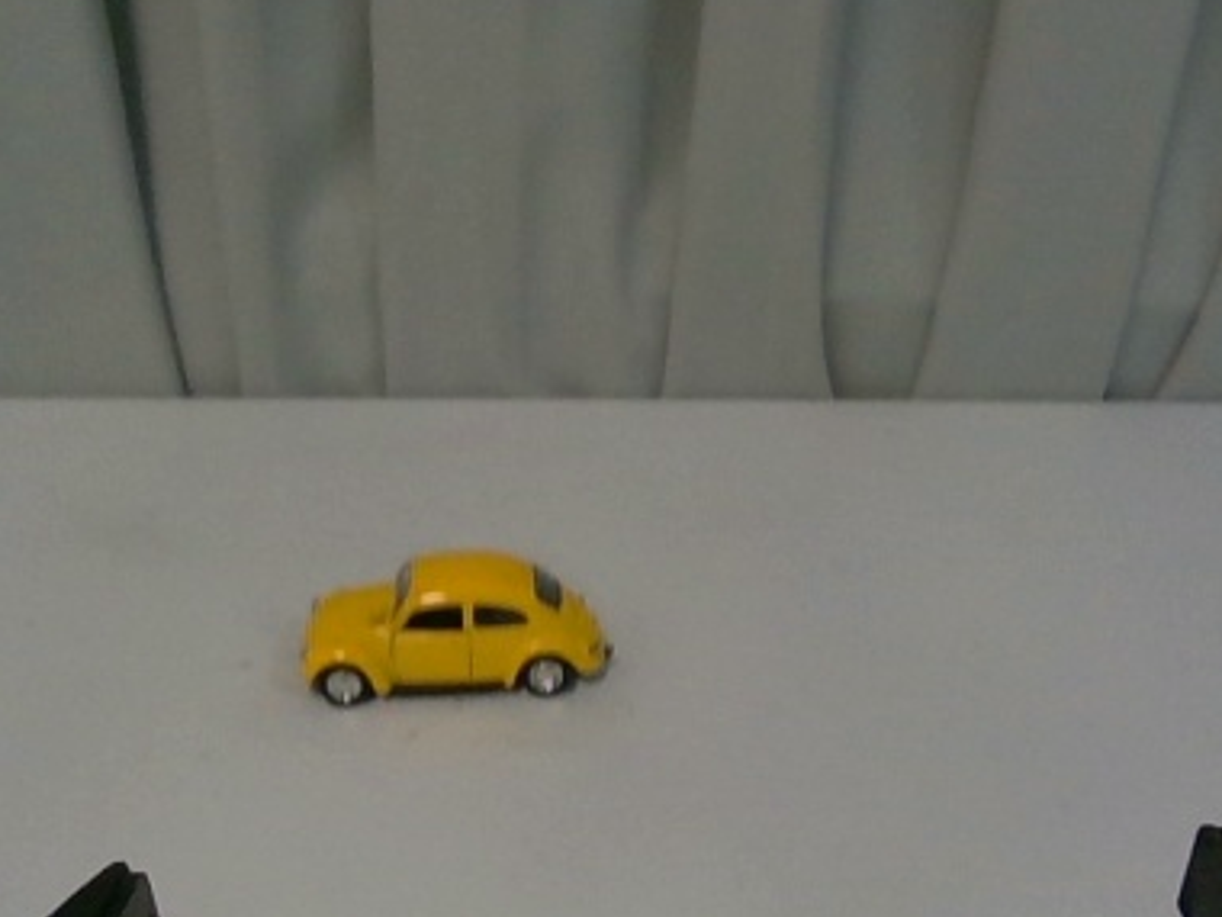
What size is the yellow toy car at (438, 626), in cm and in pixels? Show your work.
Actual size ~ 10.4 cm
Edges: (307, 634), (593, 617)
Size in pixels = sqrt((593 - 307)**2 + (634 - 617)**2) = 287 px
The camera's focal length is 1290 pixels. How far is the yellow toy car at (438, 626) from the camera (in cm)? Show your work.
Depth = focal length * actual size / size in pixels = 1290 * 10.4 / 287 = 46.7 cm
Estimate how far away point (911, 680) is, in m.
0.483
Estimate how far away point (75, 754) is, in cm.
44.7
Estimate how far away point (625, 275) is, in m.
0.636
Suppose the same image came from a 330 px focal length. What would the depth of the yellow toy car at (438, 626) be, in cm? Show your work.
Depth = focal length * actual size / size in pixels = 330 * 10.4 / 287 = 12.0 cm
